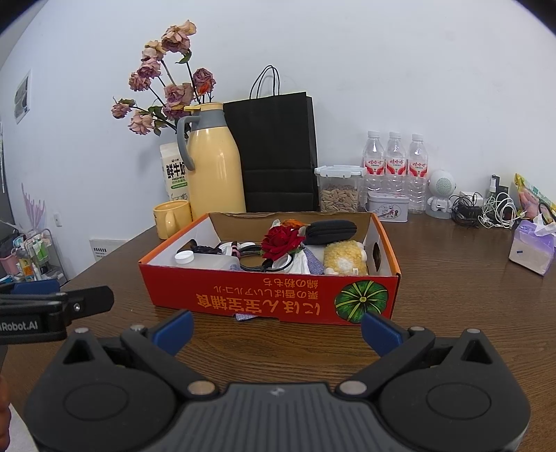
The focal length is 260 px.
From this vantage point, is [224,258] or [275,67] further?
[275,67]

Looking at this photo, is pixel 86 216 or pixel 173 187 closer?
pixel 173 187

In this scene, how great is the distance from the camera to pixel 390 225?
58.0cm

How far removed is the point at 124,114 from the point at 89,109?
518 millimetres

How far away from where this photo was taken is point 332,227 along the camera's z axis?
346 millimetres

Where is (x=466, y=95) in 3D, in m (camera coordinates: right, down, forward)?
(0.548, -0.452, 0.494)

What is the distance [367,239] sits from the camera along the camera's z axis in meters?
0.436

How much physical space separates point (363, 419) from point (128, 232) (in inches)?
48.73

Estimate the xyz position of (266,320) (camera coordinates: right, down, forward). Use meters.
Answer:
(-0.014, 0.083, 0.306)

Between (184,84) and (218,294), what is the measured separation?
1.842ft

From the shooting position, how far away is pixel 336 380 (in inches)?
8.59

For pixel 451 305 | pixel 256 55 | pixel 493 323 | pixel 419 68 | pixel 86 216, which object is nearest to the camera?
pixel 493 323

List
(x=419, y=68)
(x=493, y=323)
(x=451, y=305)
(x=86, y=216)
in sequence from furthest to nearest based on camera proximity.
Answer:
(x=86, y=216) → (x=419, y=68) → (x=451, y=305) → (x=493, y=323)

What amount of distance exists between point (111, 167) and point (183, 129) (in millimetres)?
712

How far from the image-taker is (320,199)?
0.643 metres

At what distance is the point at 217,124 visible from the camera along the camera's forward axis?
21.12 inches

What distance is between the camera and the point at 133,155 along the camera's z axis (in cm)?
87.6

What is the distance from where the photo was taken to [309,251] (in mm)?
346

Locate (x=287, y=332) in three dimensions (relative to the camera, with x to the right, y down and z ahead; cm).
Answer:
(1.1, 9.2, 28.6)

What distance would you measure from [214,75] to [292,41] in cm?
27.1

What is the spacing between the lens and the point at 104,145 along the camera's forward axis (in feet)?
2.941

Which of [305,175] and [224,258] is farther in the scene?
[305,175]

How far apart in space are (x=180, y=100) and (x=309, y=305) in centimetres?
58.6
